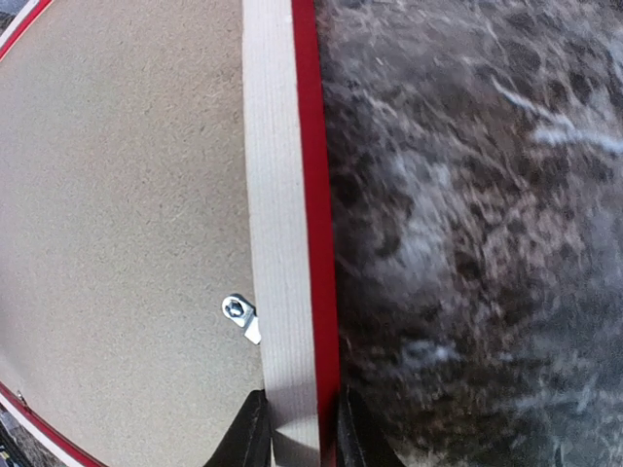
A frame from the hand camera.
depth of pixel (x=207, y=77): 103 mm
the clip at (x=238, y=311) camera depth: 104 mm
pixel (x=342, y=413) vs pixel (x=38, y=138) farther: Pixel (x=38, y=138)
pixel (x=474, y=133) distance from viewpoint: 79 mm
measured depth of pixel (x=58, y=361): 152 mm
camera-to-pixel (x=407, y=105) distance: 85 mm
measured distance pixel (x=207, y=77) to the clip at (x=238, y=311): 80 mm
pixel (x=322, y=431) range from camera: 81 mm
